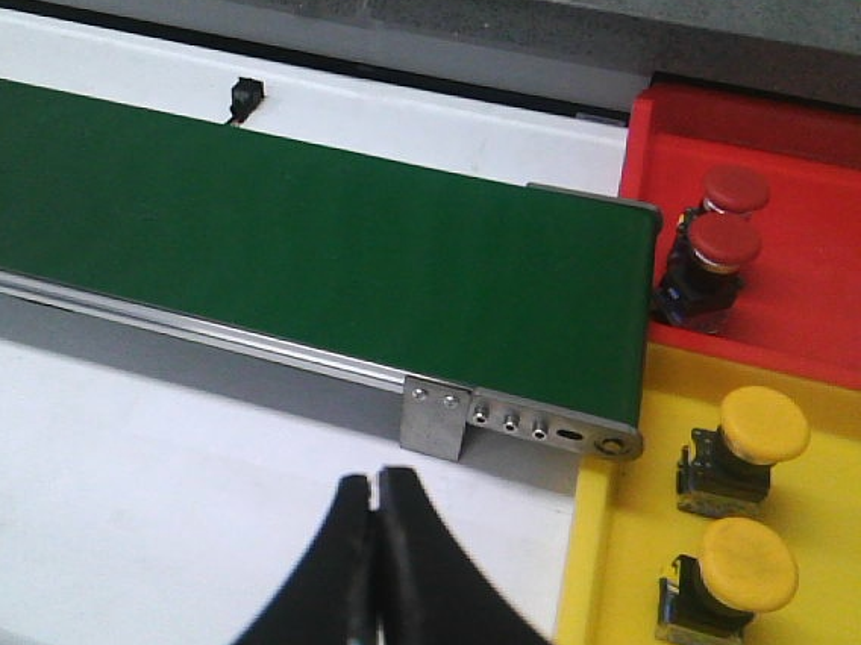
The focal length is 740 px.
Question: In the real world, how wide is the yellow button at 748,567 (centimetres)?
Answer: 3.6

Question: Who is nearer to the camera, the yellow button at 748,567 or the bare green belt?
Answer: yellow button

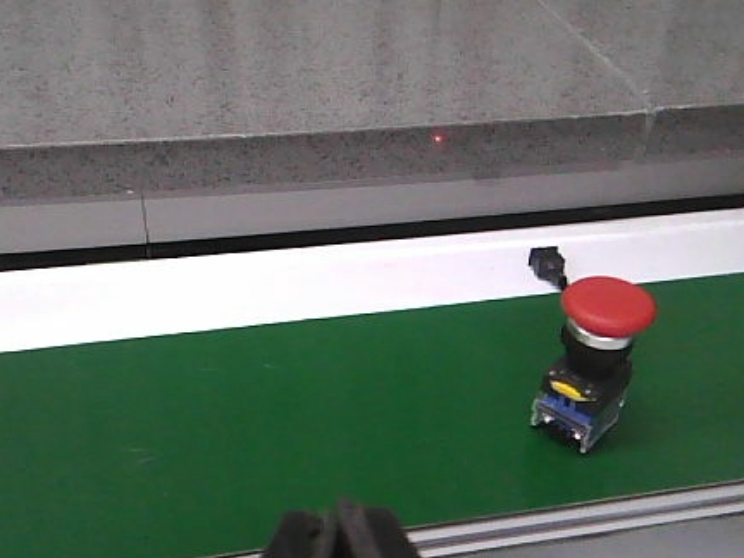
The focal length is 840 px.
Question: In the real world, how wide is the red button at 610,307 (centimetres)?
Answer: 3.7

